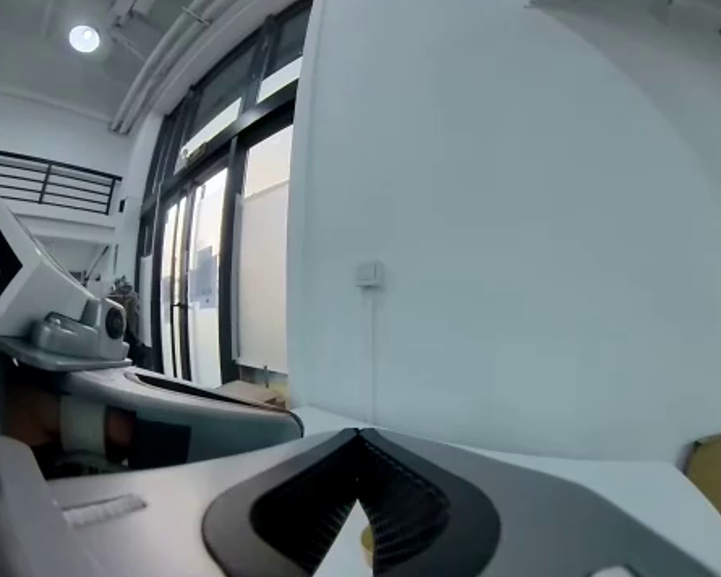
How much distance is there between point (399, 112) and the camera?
78.0 centimetres

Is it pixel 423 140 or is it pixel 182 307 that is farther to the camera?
pixel 182 307

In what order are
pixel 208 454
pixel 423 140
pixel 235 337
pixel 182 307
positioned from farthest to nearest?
pixel 182 307 → pixel 235 337 → pixel 423 140 → pixel 208 454

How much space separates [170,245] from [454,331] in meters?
2.929

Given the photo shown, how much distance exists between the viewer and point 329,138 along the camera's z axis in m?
0.918

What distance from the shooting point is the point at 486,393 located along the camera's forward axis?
0.595m

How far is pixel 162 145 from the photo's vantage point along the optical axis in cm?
297.8

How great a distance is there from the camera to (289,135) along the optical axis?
5.138 feet

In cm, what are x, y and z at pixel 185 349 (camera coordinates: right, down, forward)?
(-164.3, 53.8, 197.3)

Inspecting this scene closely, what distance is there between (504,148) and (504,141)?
0.023 m

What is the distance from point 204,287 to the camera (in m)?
1.862

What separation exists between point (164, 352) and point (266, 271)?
2.020 m

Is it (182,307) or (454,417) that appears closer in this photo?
(454,417)

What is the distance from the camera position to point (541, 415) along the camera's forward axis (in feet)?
1.680

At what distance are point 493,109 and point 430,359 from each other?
805 millimetres

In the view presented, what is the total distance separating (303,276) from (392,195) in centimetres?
43.7

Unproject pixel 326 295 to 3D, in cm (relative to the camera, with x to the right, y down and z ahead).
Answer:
(-12.2, 2.5, 87.4)

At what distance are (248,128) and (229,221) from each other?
74.9 centimetres

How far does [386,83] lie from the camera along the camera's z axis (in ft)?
2.673

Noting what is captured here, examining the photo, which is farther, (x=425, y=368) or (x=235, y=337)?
(x=235, y=337)

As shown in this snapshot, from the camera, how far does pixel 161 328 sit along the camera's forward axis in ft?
7.840

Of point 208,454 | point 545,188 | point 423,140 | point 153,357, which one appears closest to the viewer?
point 208,454

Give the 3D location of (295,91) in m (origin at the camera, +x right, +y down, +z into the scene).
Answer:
(-0.434, -1.328, 1.402)
